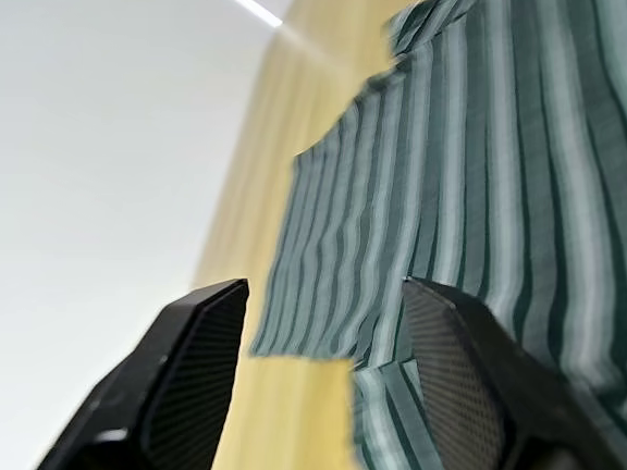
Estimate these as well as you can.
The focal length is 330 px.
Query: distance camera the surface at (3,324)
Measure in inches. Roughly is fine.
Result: Approximately 20 inches.
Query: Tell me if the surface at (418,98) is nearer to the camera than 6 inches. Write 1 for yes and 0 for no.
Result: 0
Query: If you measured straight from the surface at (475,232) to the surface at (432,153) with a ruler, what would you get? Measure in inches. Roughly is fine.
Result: Around 3 inches, point to point.
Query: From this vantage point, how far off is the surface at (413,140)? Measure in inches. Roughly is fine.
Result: Close to 10 inches.
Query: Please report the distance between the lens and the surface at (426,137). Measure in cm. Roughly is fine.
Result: 25 centimeters from the camera.
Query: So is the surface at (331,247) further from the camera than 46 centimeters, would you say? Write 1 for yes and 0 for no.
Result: 0
